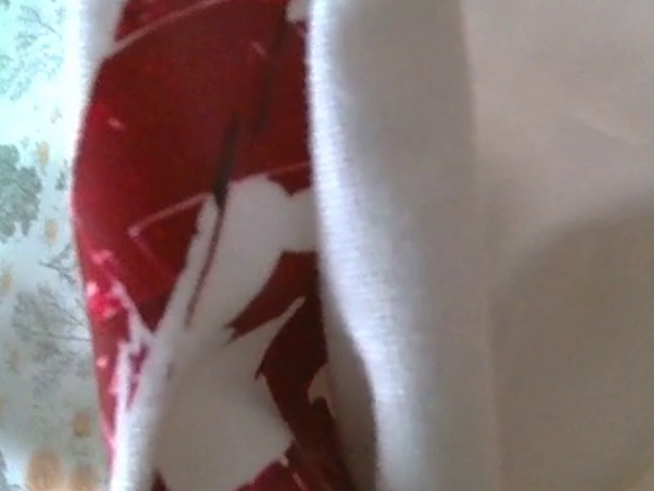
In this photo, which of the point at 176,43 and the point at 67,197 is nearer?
the point at 176,43

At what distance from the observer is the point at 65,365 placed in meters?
0.503

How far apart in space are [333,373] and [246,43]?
1.22 inches

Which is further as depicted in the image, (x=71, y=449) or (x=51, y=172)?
(x=51, y=172)

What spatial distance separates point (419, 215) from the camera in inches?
2.50

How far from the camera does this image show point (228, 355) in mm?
66

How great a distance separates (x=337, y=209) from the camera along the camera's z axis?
0.063 meters

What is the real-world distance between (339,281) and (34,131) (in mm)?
541

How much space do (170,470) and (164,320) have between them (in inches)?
0.47

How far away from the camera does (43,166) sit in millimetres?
544

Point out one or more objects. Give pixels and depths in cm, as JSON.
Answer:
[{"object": "printed t-shirt", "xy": [238, 260], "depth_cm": 6.6}]

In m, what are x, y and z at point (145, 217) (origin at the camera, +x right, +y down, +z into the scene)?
(-0.015, -0.002, 0.064)

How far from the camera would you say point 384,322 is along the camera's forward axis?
6.3cm

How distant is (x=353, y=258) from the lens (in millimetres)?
63

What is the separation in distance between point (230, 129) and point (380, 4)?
0.055 feet

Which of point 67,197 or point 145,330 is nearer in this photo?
point 145,330

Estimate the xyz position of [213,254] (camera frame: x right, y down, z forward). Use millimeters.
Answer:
(-9, 1, 65)

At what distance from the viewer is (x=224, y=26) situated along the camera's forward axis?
6.8cm
